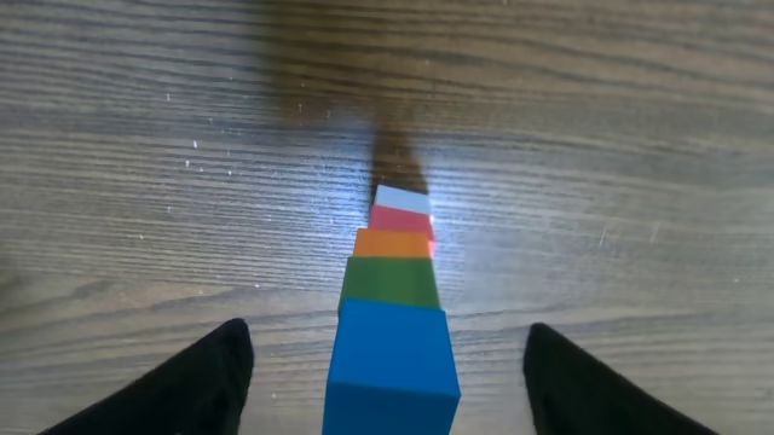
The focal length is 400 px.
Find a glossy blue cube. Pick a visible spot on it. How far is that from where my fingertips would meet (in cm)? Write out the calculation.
Where the fingertips would meet: at (386, 343), depth ≈ 9.9 cm
Glossy blue cube: at (393, 386), depth ≈ 7.4 cm
Ahead = object depth − fingertip depth = 7.4 − 9.9 = -2.5 cm
Right of the fingertips ≈ 0.1 cm
Down from the fingertips ≈ 0.0 cm
Straight-line distance = √(ahead² + right² + down²) = √((-2.5)² + 0.1² + 0.0²) = 2.5 cm
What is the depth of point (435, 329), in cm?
8.9
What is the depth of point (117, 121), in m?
0.183
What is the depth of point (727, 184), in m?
0.192
